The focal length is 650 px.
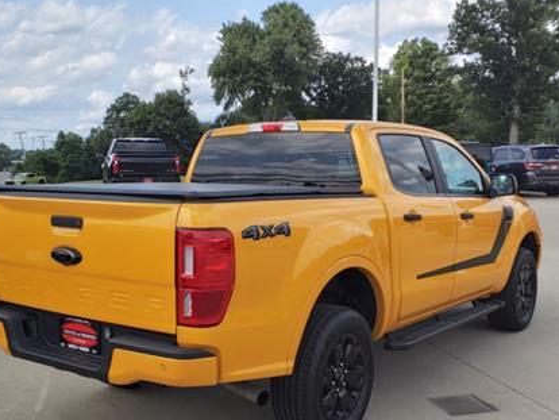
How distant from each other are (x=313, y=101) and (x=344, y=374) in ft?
203

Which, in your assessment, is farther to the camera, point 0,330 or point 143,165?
point 143,165

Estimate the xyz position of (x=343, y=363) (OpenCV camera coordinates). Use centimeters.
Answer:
(36, 87, 363)

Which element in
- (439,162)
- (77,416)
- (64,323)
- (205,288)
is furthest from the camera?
(439,162)

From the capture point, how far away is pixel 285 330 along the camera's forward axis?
3.16m

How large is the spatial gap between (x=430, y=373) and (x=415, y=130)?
1812mm

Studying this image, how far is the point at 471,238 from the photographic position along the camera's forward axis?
500 centimetres

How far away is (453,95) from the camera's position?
2184 inches

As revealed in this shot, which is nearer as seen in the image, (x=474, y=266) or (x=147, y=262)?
(x=147, y=262)

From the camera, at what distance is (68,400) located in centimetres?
423

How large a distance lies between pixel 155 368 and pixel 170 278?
42 cm

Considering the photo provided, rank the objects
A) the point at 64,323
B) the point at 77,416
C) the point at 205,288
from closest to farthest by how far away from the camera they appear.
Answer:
the point at 205,288
the point at 64,323
the point at 77,416

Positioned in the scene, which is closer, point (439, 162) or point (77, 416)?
point (77, 416)

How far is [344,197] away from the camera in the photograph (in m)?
3.73

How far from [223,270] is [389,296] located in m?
1.52

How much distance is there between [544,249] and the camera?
1064cm

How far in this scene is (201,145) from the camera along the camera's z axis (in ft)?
16.2

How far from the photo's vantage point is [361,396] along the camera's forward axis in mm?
3763

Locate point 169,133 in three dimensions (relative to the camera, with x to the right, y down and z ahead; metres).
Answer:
(-10.75, -7.48, 62.95)

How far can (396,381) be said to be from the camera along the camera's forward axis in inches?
184

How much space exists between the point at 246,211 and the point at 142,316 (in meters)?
0.70

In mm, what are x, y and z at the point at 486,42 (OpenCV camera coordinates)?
(10595, -8551, 34390)

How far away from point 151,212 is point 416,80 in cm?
5666
